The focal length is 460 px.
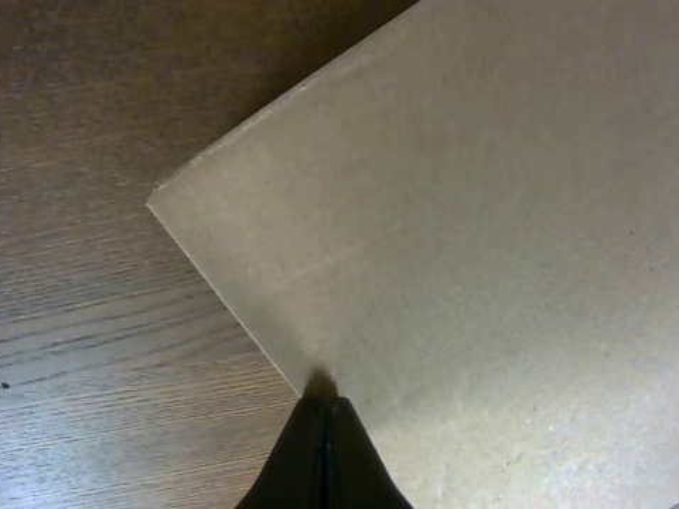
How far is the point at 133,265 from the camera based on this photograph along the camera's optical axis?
0.608 feet

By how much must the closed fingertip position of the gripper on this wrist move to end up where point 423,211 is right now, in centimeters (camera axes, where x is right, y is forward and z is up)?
(3.7, 9.3, 5.2)

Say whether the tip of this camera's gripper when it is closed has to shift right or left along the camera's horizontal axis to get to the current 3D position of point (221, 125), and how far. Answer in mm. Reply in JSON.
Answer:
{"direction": "left", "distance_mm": 43}

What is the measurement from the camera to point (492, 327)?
0.682ft

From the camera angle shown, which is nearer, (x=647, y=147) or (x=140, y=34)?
(x=140, y=34)

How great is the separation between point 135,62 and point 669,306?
25.6cm

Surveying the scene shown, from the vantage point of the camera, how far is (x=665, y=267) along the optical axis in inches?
8.40

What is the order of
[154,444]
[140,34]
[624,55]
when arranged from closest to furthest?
[140,34], [624,55], [154,444]

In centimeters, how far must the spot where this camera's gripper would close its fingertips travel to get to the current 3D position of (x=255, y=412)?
12.7

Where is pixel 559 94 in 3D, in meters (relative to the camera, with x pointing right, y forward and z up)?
(0.088, 0.184, 0.064)

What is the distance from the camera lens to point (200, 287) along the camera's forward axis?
191 mm

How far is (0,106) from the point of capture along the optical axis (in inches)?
6.45

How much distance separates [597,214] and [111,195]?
0.203 meters

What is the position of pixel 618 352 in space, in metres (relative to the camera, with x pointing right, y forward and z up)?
(0.135, 0.222, -0.047)

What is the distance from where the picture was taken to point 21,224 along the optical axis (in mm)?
176

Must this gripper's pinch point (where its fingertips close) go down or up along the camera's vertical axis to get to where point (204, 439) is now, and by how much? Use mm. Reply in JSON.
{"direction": "down", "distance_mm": 52}

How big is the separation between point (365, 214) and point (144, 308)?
0.329 ft

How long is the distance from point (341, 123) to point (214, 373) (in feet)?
0.395

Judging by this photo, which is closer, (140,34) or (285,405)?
(140,34)

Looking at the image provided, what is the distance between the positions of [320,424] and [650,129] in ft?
0.640

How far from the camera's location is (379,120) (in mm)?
176

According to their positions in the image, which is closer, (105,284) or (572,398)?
(105,284)

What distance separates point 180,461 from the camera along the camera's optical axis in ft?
0.697

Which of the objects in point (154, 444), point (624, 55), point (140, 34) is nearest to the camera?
point (140, 34)

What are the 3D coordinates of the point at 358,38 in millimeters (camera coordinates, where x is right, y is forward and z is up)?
(7, 173, 81)

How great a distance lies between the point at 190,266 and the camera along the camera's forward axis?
18.8 cm

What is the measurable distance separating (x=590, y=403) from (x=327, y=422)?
7.88 inches
